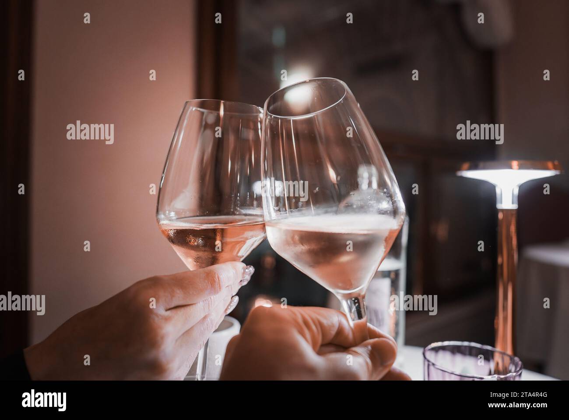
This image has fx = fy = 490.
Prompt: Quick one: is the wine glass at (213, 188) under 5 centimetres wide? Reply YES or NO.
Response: NO.

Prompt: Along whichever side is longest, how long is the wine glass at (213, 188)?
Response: About 24.1 centimetres.

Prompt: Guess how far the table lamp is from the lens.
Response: About 51.2 centimetres.

